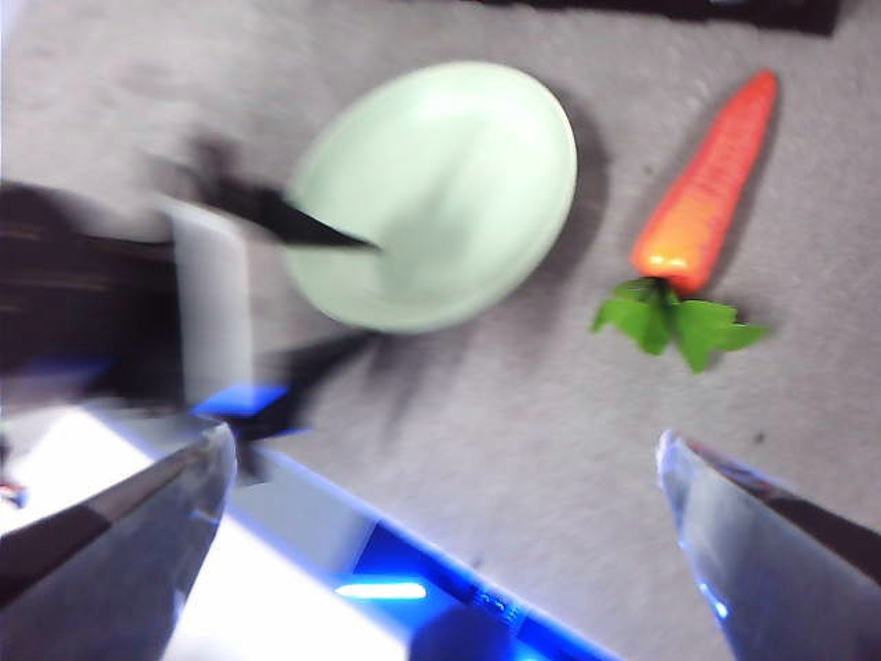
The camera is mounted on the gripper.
Nudging the carrot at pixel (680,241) sideways with fingers on its left side in the camera's view: away from the gripper or toward the gripper?
away from the gripper
To place a caption next to the carrot outside the gap between the carrot and the gripper, should it sit to the right or left of the carrot?
right
